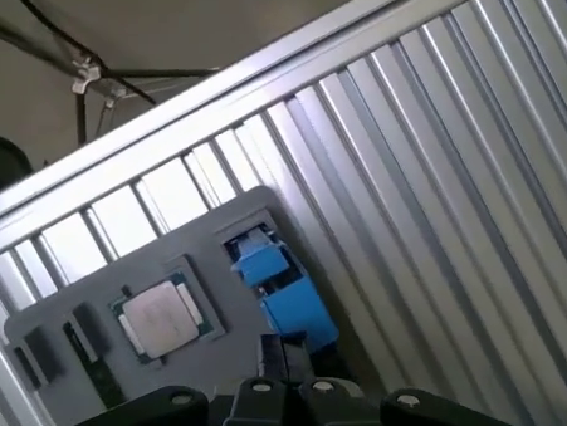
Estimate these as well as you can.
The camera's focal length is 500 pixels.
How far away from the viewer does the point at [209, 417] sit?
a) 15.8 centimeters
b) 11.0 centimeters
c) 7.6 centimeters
b

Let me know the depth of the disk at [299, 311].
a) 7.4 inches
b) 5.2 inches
a

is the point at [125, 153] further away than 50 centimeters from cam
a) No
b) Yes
a

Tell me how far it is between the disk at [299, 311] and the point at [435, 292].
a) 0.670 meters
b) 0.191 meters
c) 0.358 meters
b

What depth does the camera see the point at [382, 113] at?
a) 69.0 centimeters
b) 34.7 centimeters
b

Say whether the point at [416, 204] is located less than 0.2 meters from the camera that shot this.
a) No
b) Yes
a

